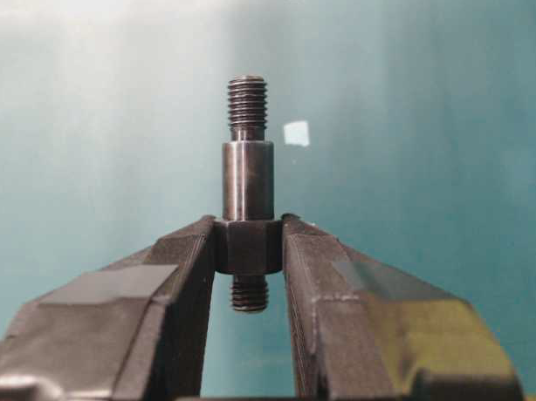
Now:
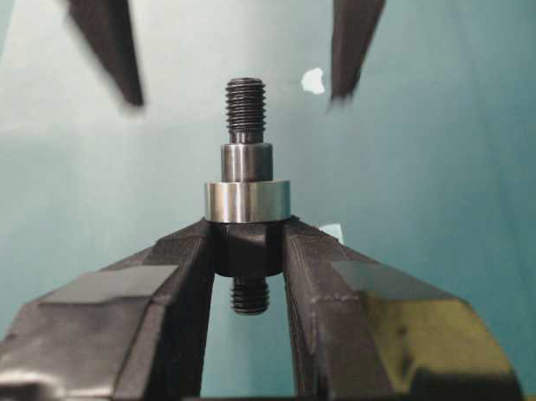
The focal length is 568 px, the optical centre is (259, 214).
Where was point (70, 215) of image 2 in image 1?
[58, 103]
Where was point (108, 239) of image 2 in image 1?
[95, 126]
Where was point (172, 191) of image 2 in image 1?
[154, 84]
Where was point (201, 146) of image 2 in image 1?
[181, 42]
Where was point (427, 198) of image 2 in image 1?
[385, 102]
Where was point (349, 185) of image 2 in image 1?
[317, 87]
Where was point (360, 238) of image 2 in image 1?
[324, 135]
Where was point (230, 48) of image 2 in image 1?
out of view
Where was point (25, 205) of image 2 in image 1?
[15, 91]
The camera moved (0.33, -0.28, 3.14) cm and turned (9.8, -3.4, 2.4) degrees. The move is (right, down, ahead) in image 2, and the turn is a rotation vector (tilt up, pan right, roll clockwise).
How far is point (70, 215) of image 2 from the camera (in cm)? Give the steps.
Same point in image 1: (58, 103)
Lens distortion: small
Without the rotation = (58, 103) rotated by (-9.8, 3.4, -2.4) degrees = (96, 210)
Shift in x = 96 - 70 = 26 px
Pixels from centre = 96 - 259 = -163 px
Depth = (focal length * move right - pixels from centre * move ahead) / shift = (568 * 0.33 - (-163) * 3.14) / 26 = (187.44 - (-511.82)) / 26 = 699.26 / 26 = 26.9 cm
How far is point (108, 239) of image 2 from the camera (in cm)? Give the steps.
Same point in image 1: (95, 126)
Lens distortion: small
Without the rotation = (95, 126) rotated by (-9.8, 3.4, -2.4) degrees = (131, 230)
Shift in x = 131 - 108 = 23 px
Pixels from centre = 131 - 259 = -128 px
Depth = (focal length * move right - pixels from centre * move ahead) / shift = (568 * 0.33 - (-128) * 3.14) / 23 = (187.44 - (-401.92)) / 23 = 589.36 / 23 = 25.6 cm
